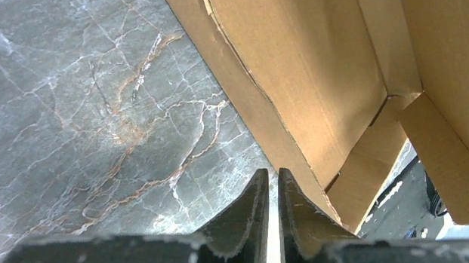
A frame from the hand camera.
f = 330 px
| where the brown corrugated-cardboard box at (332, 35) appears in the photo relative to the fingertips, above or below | above |
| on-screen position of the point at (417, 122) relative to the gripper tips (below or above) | above |
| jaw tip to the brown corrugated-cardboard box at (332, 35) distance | 3.6 inches |
